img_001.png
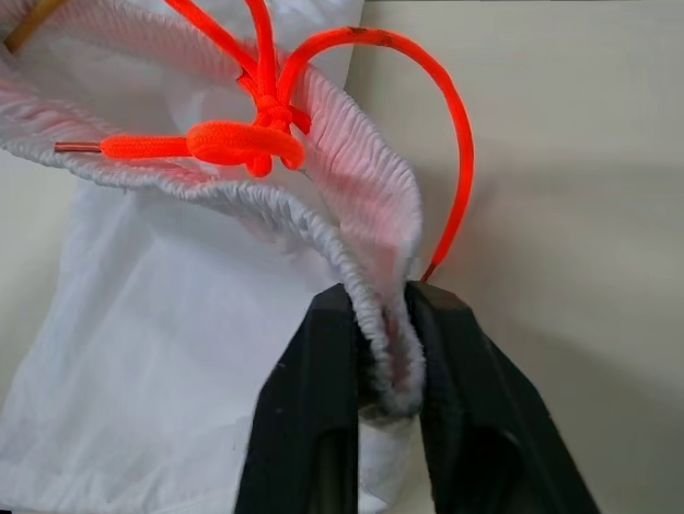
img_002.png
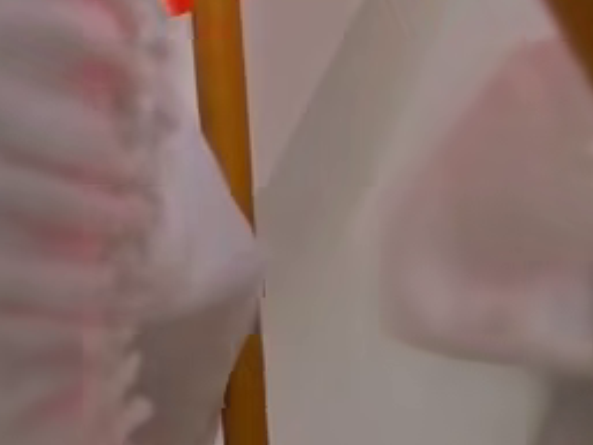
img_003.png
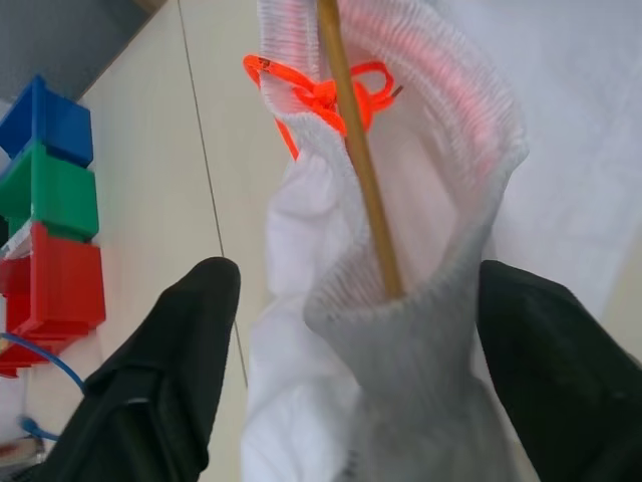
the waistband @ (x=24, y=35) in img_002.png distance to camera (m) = 0.072
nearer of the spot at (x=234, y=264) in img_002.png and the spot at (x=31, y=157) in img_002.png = spot at (x=31, y=157) in img_002.png
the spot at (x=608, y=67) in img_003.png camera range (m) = 0.198
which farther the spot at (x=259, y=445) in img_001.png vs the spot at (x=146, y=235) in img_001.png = spot at (x=146, y=235) in img_001.png
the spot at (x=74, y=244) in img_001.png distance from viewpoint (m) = 0.226
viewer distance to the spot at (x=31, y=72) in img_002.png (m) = 0.072
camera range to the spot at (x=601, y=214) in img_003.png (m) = 0.184
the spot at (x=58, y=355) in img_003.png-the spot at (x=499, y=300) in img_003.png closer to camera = spot at (x=499, y=300) in img_003.png
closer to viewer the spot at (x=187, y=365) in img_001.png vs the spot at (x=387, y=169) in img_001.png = spot at (x=387, y=169) in img_001.png
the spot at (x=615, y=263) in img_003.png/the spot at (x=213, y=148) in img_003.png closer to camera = spot at (x=615, y=263) in img_003.png
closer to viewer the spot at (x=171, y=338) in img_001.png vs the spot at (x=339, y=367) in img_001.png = spot at (x=339, y=367) in img_001.png
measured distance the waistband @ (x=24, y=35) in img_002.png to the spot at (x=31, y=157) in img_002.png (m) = 0.010
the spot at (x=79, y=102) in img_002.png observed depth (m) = 0.076
